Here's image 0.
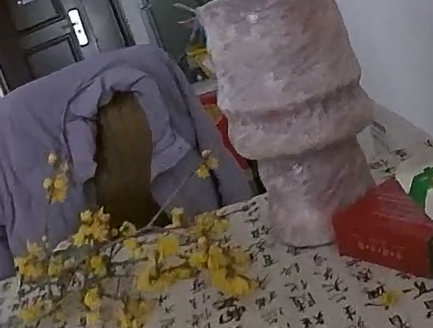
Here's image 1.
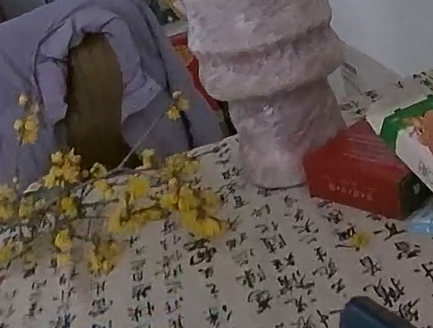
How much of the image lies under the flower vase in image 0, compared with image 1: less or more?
Less
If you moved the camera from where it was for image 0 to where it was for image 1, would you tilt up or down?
Down
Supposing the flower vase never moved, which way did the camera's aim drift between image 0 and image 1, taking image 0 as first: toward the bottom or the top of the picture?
The bottom
